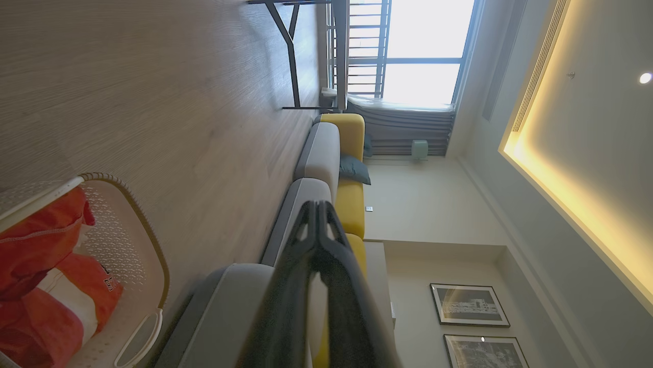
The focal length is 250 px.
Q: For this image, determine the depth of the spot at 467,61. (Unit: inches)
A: 121.9 inches
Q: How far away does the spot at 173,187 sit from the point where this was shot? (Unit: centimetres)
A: 71.1 centimetres
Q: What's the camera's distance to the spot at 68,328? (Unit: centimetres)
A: 33.1 centimetres
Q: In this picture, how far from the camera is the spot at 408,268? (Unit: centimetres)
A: 249.8 centimetres
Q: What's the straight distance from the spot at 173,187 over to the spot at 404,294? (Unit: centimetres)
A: 221.7 centimetres
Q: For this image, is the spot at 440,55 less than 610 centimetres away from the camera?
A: yes
